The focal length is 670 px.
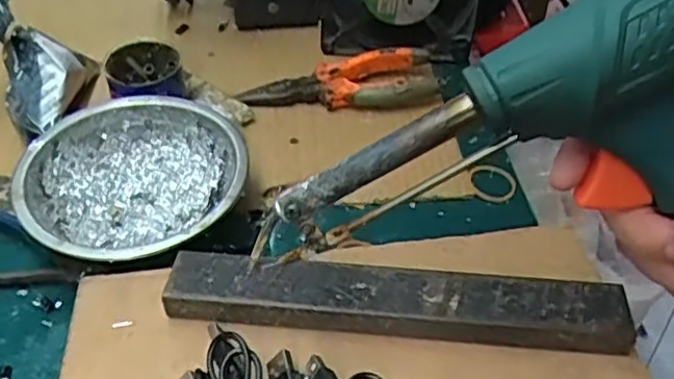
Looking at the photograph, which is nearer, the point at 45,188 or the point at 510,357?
the point at 510,357

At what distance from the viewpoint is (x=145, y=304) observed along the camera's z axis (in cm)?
32.2

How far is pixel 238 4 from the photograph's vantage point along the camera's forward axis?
53.3 cm

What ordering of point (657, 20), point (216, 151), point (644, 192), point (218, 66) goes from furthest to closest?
1. point (218, 66)
2. point (216, 151)
3. point (644, 192)
4. point (657, 20)

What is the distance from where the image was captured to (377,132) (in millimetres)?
491

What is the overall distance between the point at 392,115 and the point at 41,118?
0.791ft

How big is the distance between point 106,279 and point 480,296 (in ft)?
0.593

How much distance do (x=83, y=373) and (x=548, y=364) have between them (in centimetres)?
20.5

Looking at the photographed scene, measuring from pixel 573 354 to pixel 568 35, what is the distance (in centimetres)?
14.8

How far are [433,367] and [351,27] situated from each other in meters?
0.288

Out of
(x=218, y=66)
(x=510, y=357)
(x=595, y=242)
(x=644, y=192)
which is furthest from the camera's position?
(x=218, y=66)

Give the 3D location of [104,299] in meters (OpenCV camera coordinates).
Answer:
(-0.112, 0.053, 0.324)

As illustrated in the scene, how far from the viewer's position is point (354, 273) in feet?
1.036

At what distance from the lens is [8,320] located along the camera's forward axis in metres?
0.358

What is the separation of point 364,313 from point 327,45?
0.930 feet

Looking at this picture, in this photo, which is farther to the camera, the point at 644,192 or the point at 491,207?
the point at 491,207

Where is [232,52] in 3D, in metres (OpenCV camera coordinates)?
(-0.081, -0.106, 0.524)

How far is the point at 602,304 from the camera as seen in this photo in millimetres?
305

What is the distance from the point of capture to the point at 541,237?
0.359m

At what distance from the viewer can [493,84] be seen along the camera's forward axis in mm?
231

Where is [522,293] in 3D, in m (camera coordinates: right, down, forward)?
(0.085, 0.047, 0.308)

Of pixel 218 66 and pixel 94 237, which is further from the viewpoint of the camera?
pixel 218 66

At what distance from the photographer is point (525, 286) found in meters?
0.310
